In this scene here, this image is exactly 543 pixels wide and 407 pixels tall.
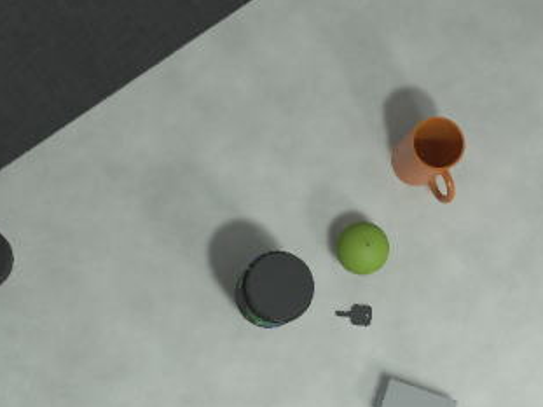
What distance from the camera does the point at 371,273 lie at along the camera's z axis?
4.568 ft

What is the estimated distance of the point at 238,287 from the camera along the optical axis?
134.7cm

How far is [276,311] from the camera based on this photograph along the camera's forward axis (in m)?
1.279

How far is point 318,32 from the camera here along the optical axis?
1.474 meters

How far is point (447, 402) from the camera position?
54.26 inches

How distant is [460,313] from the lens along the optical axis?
143.3 centimetres

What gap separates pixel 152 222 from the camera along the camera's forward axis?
1.402 metres

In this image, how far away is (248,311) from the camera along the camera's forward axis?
1.318m

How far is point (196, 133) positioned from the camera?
1.429 metres
